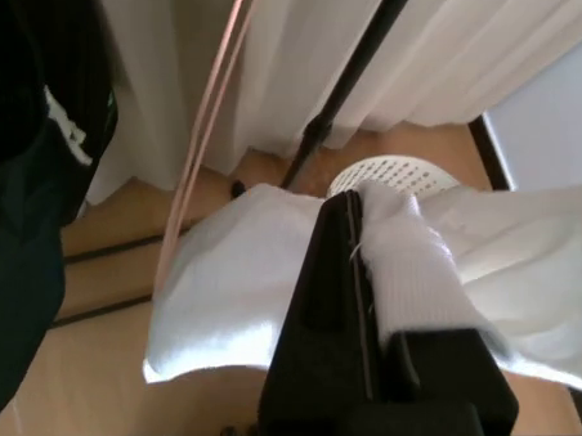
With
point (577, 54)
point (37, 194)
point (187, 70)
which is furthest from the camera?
point (577, 54)

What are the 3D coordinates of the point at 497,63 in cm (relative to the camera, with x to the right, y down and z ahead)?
(59.1, -44.3, 114.9)

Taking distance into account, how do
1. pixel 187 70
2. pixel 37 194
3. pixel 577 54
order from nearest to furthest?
pixel 37 194
pixel 187 70
pixel 577 54

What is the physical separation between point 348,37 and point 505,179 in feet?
3.234

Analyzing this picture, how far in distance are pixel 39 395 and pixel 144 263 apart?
0.430 meters

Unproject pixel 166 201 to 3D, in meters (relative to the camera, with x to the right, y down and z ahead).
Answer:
(-0.383, -0.052, 1.352)

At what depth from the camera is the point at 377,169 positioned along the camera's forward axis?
1249 millimetres

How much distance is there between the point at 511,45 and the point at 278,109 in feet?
2.093

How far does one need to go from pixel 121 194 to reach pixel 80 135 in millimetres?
885

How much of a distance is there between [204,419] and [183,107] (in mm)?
858

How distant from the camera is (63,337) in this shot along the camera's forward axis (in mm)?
1205

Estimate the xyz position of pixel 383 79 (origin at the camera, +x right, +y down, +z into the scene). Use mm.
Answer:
(238, -358, 1064)

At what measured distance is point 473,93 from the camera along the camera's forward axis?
1335 mm

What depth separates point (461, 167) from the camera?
1.588 m

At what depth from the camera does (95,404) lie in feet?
3.861

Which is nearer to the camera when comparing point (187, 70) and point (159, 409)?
point (187, 70)

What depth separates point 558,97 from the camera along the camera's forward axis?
122.0 centimetres

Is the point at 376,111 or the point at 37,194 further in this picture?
the point at 376,111

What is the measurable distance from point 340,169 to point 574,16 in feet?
2.634

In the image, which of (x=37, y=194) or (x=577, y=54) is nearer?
(x=37, y=194)

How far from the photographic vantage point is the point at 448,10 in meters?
0.859

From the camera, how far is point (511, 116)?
141.3cm

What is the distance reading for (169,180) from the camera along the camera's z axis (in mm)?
1249
